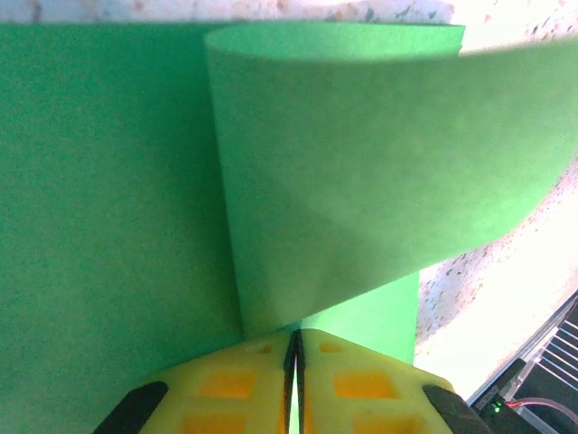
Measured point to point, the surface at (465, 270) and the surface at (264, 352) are 11.9 cm apart.
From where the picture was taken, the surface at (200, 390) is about 6.3 cm away.
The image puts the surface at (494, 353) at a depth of 32.6 cm.
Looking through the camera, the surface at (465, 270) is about 15.8 cm away.
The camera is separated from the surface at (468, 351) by 24.5 cm.
